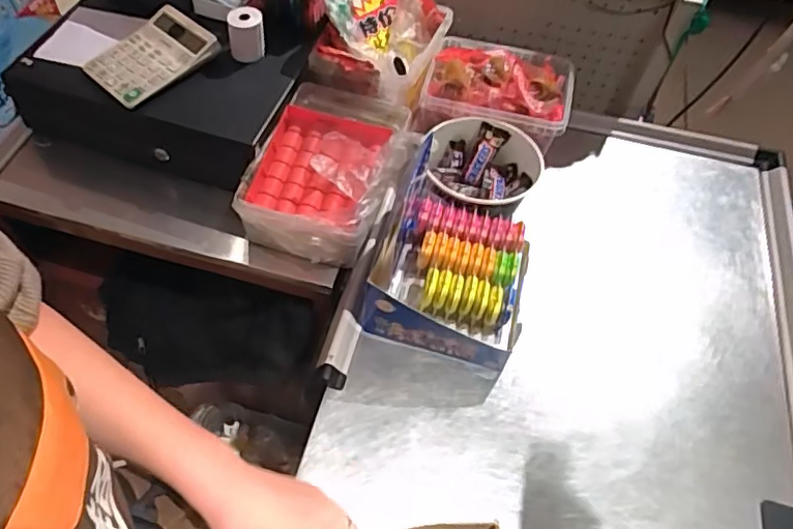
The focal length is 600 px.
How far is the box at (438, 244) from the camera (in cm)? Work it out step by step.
Opposite edges: (437, 127), (368, 333)
Physical size ≈ 26.1 cm
Apparent size = √((437 − 368)² + (333 − 127)²) = 217 px
Distance = focal length × physical size ÷ apparent size = 600 × 26.1 ÷ 217 = 72.2 cm
